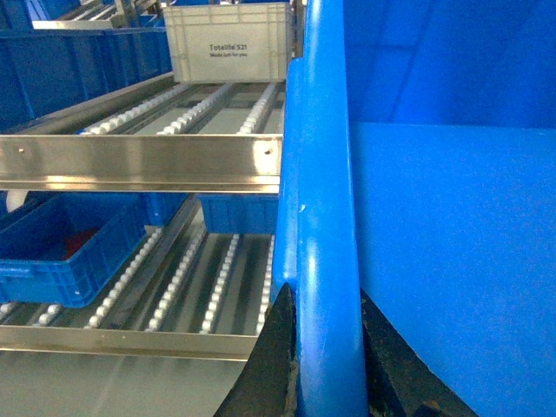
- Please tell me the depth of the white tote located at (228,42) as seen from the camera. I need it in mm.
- about 1141 mm
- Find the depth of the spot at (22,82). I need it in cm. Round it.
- about 69 cm
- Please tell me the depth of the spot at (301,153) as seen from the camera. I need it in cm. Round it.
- about 10 cm
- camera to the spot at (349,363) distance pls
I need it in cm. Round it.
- about 7 cm
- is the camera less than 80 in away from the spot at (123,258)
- yep
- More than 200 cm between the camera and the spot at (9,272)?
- nope
